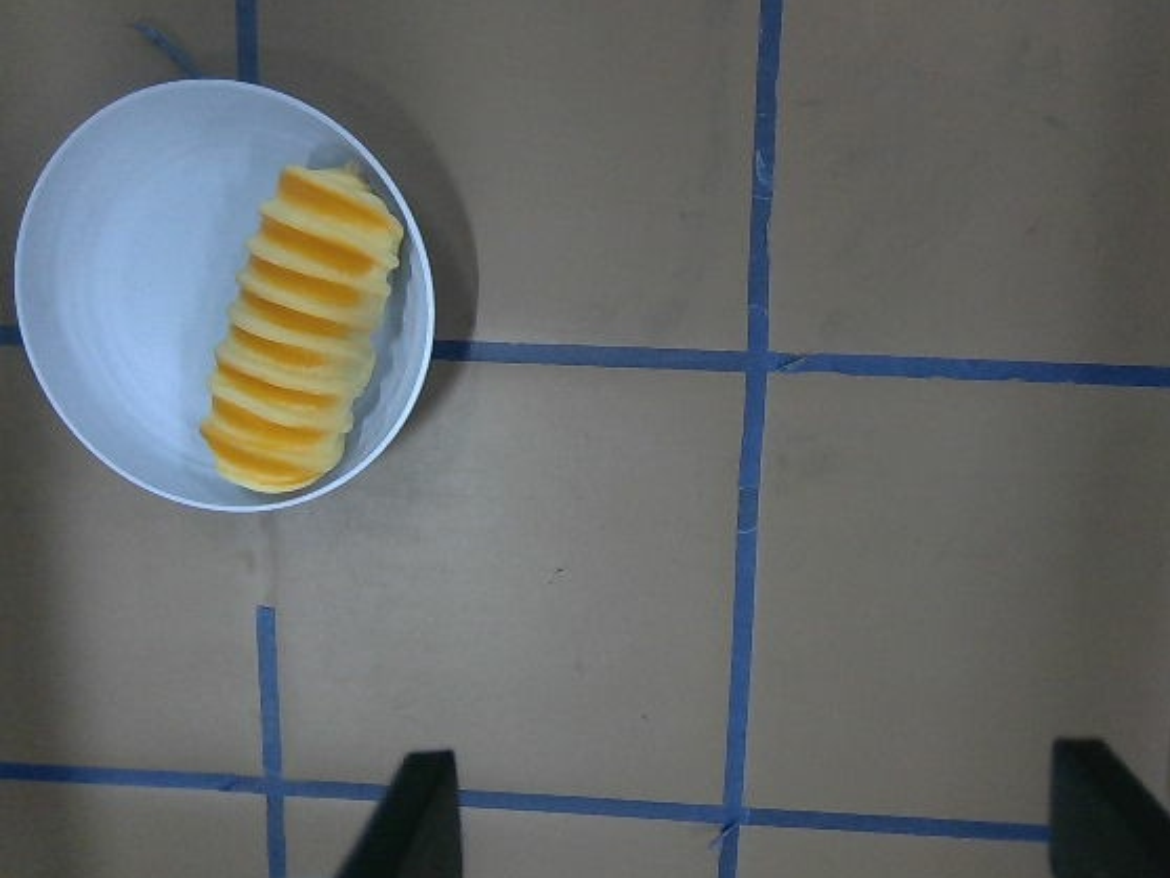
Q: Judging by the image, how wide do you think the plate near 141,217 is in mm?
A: It measures about 193 mm.
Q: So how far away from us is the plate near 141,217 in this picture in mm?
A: Roughly 461 mm.
